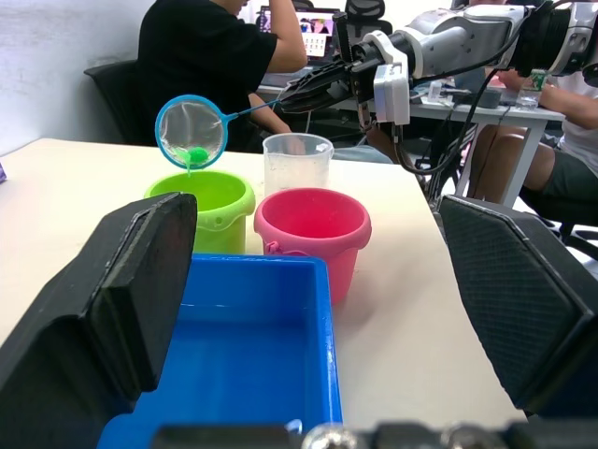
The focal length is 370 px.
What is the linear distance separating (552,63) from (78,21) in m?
0.926

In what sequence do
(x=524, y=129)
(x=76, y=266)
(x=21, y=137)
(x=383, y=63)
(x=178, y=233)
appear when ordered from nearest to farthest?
(x=76, y=266) < (x=178, y=233) < (x=383, y=63) < (x=21, y=137) < (x=524, y=129)

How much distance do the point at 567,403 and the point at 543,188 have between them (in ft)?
4.516

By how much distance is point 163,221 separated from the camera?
7.2cm

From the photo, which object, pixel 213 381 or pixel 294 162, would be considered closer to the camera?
pixel 213 381

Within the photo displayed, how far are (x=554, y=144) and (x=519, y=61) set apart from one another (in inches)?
43.37

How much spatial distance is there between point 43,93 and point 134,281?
901mm

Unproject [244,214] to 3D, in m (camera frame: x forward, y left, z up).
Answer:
(0.350, 0.049, 0.009)

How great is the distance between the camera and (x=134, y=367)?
6.5 centimetres

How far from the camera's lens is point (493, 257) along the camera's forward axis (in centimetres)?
7.4

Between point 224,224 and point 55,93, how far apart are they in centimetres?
69.8

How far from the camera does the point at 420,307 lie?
354 millimetres

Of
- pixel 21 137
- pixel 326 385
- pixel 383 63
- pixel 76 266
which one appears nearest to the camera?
pixel 76 266

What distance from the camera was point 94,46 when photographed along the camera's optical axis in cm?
86.6

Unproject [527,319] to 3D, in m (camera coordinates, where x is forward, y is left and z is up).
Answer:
(0.065, -0.042, -0.017)

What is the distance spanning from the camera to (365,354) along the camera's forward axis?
30.1cm

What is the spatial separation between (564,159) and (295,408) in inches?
51.57

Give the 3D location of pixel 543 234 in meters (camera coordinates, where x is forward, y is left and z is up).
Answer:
(0.068, -0.047, -0.002)

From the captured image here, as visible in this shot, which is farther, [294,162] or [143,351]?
[294,162]

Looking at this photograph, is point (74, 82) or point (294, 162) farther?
point (74, 82)

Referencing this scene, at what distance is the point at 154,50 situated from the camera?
0.919 meters

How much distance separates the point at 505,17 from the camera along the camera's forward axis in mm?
341

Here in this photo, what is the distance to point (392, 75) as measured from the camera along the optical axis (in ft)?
0.999
